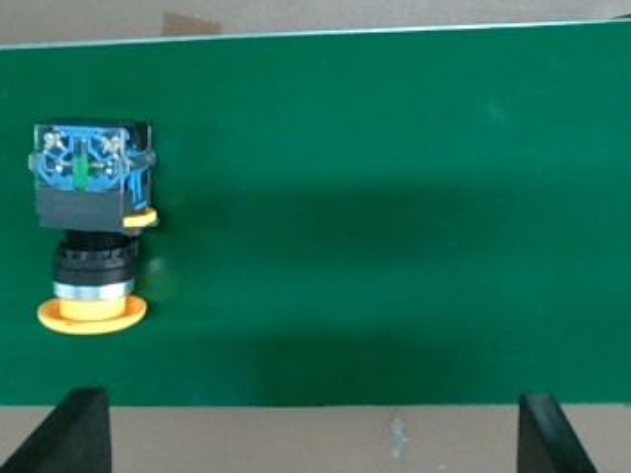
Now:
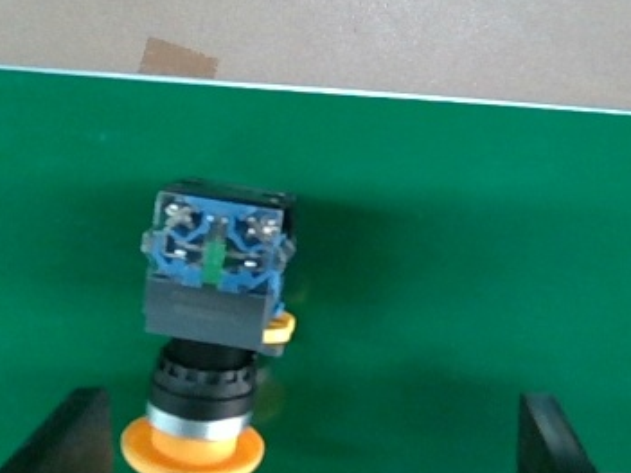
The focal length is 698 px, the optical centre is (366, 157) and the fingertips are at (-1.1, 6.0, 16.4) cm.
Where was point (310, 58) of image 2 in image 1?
[295, 14]
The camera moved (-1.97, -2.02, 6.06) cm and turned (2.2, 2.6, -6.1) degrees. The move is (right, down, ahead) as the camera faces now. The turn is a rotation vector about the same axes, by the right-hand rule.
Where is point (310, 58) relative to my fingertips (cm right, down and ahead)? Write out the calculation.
In image 1: (295, 14)
Lens distortion: small
Without the rotation = (295, 14) rotated by (-2.2, -2.6, 6.1) degrees = (278, 33)
Parallax in x = 278 - 310 = -32 px
Pixels from centre = 278 - 366 = -88 px
Depth = (focal length * move right - pixels from centre * move ahead) / parallax = (698 * (-1.97) - (-88) * 6.06) / (-32) = (-1375.06 - (-533.28)) / (-32) = -841.78 / (-32) = 26.3 cm
Right of the camera = (x - centre x) * depth / focal length = (310 - 366) * 26.3 / 698 = -2.1 cm
Down from the camera = (y - centre y) * depth / focal length = (58 - 157) * 26.3 / 698 = -3.7 cm
Offset = (right, down, depth) - fingertips = (-2.1, -3.7, 26.3) - (-1.1, 6.0, 16.4) = (-1.0, -9.7, 9.9) cm
Between the fingers? no
